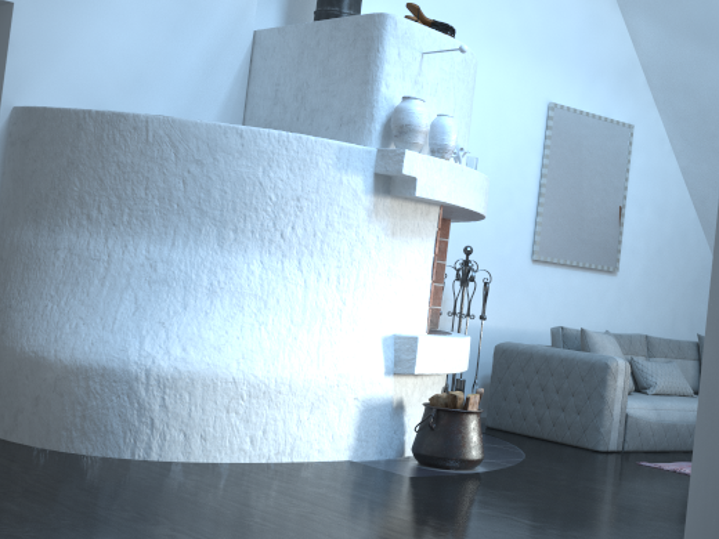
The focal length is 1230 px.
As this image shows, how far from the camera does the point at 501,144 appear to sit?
8.79m

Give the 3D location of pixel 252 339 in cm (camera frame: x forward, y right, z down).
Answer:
(588, -50, 33)

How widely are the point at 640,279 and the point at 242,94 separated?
4084 mm

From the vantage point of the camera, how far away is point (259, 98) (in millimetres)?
7167

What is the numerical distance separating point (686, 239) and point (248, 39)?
4.62 meters

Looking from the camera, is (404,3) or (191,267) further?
(404,3)

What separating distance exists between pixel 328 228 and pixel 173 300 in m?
0.86

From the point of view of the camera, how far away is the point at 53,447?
564cm

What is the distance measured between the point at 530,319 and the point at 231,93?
3.08 m

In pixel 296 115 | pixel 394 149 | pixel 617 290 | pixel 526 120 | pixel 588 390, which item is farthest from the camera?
pixel 617 290

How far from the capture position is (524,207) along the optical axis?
8.98m

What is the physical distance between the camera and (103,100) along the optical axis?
22.1ft

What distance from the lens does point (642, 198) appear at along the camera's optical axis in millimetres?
9788

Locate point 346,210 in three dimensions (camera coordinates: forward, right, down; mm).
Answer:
(6247, -63, -298)

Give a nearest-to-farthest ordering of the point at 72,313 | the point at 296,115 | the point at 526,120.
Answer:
the point at 72,313, the point at 296,115, the point at 526,120

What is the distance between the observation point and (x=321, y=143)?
6.16 m

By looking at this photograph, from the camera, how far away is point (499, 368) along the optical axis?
846 centimetres

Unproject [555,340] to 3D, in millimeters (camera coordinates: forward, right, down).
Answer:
(8455, 1360, 496)

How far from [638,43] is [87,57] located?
470cm

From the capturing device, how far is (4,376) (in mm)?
5865

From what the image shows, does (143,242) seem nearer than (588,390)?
Yes

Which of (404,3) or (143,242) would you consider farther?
(404,3)

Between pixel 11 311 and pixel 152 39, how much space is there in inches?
69.9
